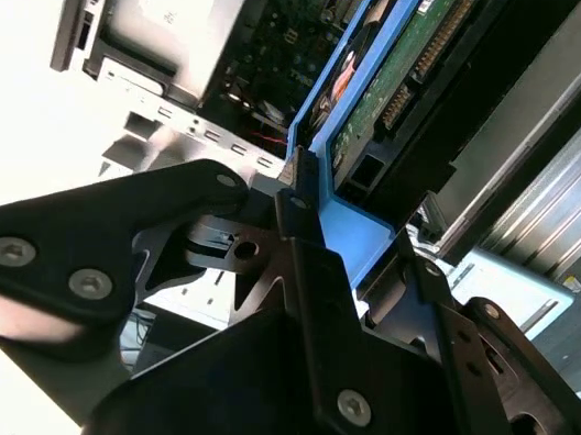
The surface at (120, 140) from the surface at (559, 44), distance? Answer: 0.463 m
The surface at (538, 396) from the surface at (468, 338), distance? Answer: 0.020 m
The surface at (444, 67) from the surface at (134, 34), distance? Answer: 0.267 m
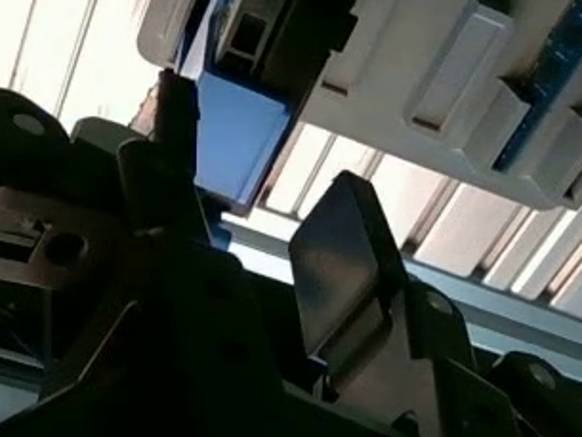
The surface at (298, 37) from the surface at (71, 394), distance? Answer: 0.103 m
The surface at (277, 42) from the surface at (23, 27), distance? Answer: 0.186 m
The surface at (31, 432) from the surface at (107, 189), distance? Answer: 0.047 m
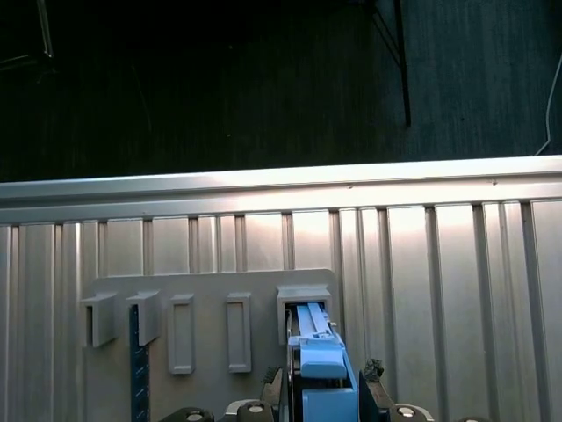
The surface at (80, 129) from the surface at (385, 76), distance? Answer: 1.019 m
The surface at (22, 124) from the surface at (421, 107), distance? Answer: 1.325 m
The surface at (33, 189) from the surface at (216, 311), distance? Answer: 0.190 m
